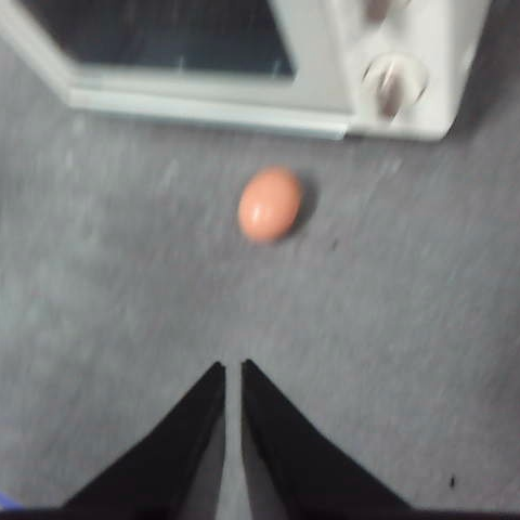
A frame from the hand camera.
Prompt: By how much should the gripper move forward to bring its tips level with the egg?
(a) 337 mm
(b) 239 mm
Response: (b)

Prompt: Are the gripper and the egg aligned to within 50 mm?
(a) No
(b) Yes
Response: (b)

